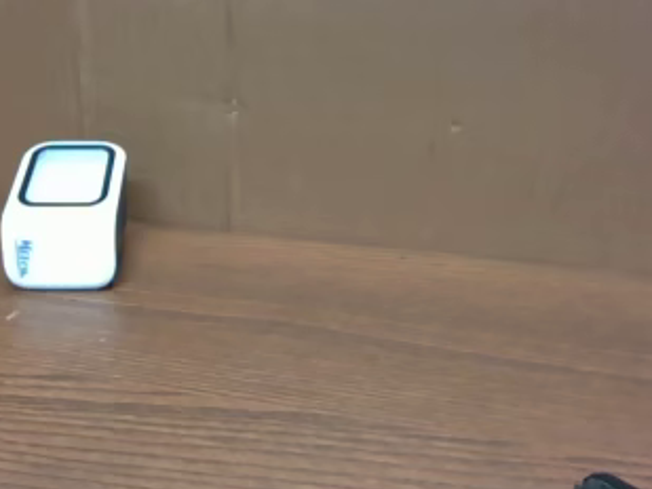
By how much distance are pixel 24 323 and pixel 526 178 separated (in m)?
0.42

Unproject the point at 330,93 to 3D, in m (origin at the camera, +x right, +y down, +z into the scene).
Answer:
(0.002, -0.128, 0.590)

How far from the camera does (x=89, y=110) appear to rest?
628 mm

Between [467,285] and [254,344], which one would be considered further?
[467,285]

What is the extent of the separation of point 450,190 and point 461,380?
0.672 feet

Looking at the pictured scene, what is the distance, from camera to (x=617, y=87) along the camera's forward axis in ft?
1.83

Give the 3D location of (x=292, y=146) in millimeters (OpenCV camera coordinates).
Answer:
(-32, -87, 613)

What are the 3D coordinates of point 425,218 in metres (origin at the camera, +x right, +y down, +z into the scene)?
(0.085, -0.023, 0.623)

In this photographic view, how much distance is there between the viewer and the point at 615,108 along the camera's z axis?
0.56 m

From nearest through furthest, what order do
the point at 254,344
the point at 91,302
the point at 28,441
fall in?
the point at 28,441
the point at 254,344
the point at 91,302

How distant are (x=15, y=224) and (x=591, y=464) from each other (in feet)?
1.38

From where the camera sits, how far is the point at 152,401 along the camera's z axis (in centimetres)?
40.8

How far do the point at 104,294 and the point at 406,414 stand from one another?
0.26 metres

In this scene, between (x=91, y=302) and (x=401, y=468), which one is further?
(x=91, y=302)

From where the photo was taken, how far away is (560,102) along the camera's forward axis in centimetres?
56.7

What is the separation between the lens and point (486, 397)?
44.1cm

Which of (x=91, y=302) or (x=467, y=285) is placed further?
(x=467, y=285)

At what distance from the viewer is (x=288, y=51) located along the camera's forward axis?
581 millimetres

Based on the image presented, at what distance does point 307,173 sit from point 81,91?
22.6 centimetres

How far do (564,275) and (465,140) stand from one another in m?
0.14

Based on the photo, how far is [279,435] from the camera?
39.2 cm

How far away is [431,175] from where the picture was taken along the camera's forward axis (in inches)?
23.85

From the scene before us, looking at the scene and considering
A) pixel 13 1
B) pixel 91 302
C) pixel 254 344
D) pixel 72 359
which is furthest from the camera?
pixel 13 1
